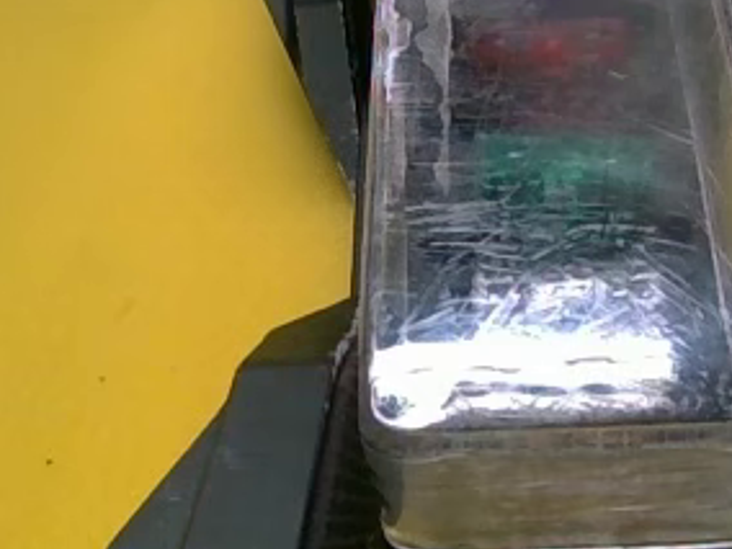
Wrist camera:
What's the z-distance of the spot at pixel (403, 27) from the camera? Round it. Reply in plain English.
The spot at pixel (403, 27) is at a depth of 11 centimeters.

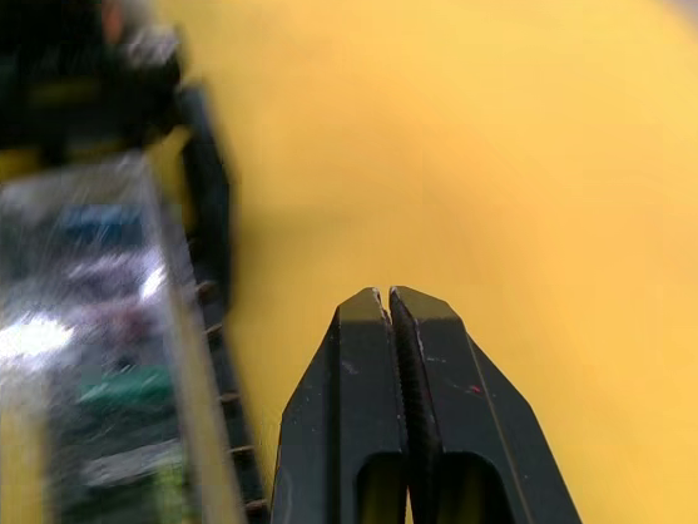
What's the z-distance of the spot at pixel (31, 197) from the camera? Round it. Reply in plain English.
The spot at pixel (31, 197) is at a depth of 12 centimeters.

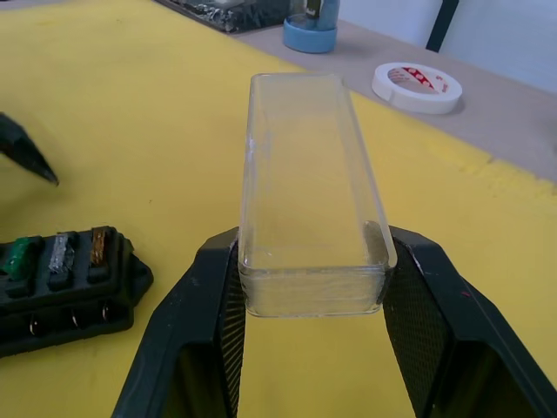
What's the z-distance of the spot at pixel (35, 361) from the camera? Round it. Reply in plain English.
The spot at pixel (35, 361) is at a depth of 15 centimeters.

